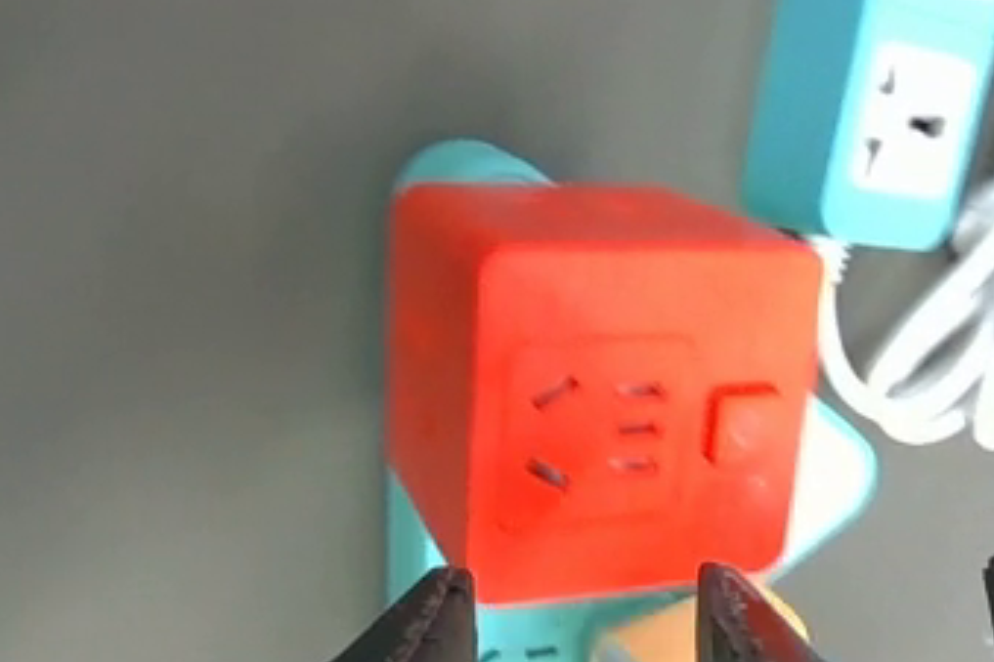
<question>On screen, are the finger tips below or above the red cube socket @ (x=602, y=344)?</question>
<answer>below</answer>
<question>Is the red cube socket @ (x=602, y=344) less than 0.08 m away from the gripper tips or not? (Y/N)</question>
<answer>Y</answer>
